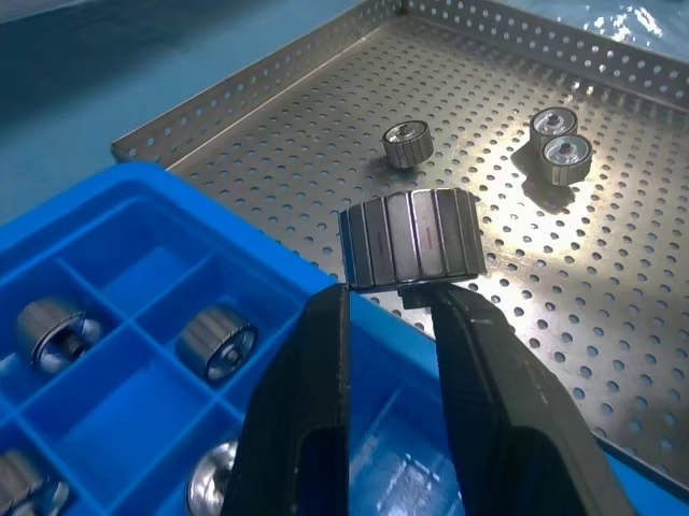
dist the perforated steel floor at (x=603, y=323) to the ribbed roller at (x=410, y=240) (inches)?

Straight line: 8.3 in.

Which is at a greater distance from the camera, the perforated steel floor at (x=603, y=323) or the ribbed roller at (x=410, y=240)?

Probably the perforated steel floor.

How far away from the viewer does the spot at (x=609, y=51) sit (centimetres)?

The camera is 40.6 cm from the spot at (x=609, y=51).

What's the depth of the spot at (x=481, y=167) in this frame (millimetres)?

About 328 mm from the camera.

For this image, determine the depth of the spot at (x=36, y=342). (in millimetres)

Estimated at 177 mm.

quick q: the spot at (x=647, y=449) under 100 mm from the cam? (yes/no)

No

